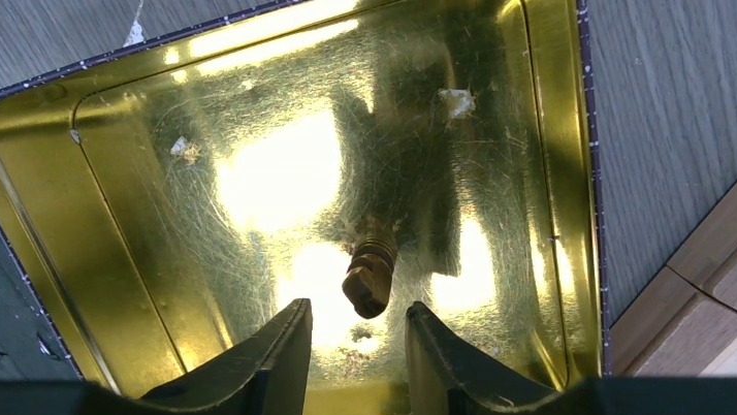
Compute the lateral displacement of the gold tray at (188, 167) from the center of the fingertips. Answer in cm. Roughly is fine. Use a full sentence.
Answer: The horizontal offset in the image from the tool tip to the gold tray is 6 centimeters left.
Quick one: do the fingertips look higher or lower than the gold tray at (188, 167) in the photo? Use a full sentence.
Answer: The fingertips are lower in the photo.
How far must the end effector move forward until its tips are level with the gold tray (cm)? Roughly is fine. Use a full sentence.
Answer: The approach depth from the fingertips to the gold tray is about 5 centimeters.
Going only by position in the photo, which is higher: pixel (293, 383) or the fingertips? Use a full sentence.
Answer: The fingertips are higher in the photo.
